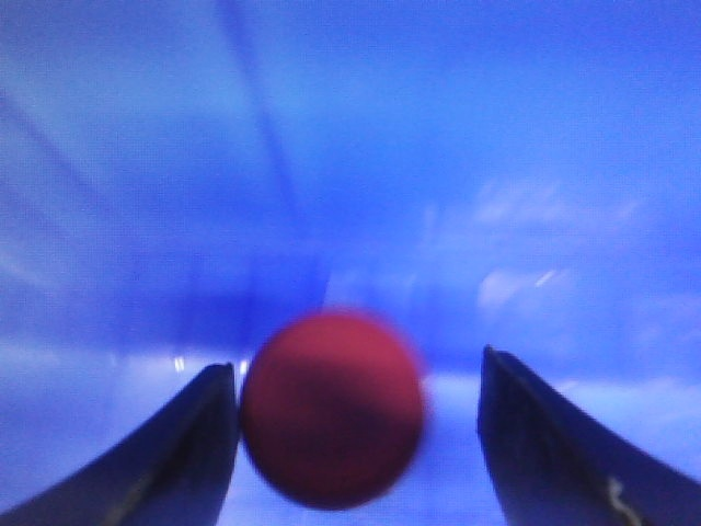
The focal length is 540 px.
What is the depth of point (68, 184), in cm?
16.9
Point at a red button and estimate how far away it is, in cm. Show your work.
Pixel: (332, 409)
Edges: (241, 409), (425, 409)
Size in pixels = 425 - 241 = 184 px
Actual size: about 3.7 cm
Depth = focal length * actual size / size in pixels = 540 * 3.7 / 184 = 10.9 cm
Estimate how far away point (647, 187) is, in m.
0.151
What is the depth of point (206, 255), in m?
0.203
